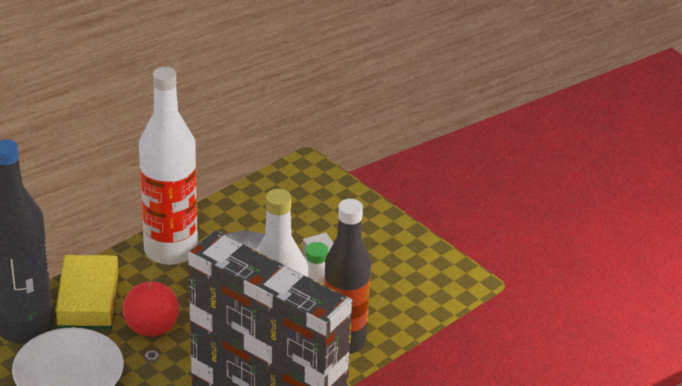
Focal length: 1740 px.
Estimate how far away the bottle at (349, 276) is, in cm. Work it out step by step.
True size ≈ 5.8 cm
Edge pixels: (324, 276), (369, 276)
Size in the image = 369 - 324 = 45 px
Depth = focal length · true size / size in the image = 1740 · 5.8 / 45 = 224.3 cm
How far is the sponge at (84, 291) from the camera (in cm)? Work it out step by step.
True size ≈ 7.7 cm
Edge pixels: (58, 291), (115, 293)
Size in the image = √((115 - 58)² + (293 - 291)²) = 57 px
Depth = focal length · true size / size in the image = 1740 · 7.7 / 57 = 235.1 cm
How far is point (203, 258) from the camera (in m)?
2.021
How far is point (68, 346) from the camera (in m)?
2.303
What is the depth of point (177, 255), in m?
2.442
